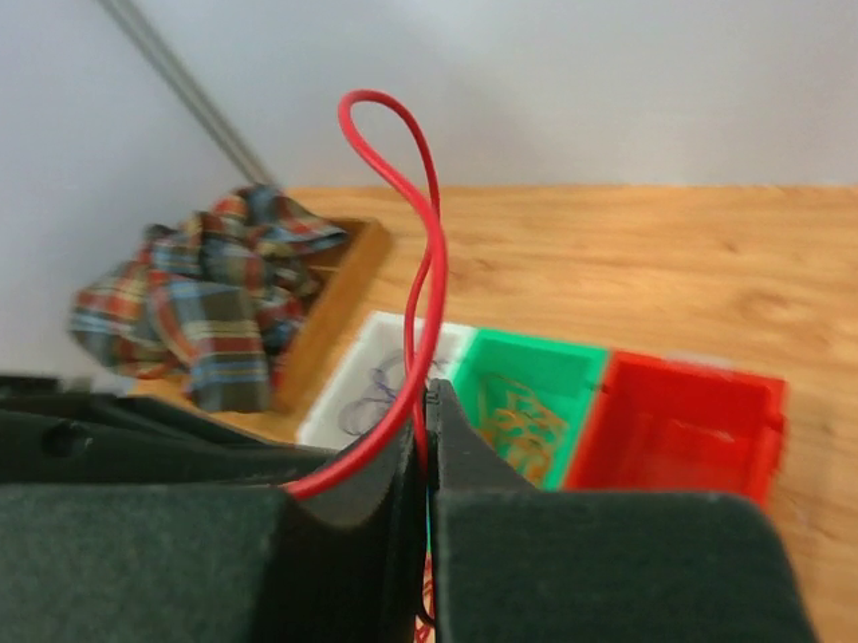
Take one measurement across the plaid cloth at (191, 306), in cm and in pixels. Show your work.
Real span: about 25.4 cm
Endpoints: (160, 375), (247, 188)
Span in the image = sqrt((247 - 160)^2 + (375 - 188)^2) = 206 px
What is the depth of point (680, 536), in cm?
3.2
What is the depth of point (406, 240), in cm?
75.4
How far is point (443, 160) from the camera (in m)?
0.756
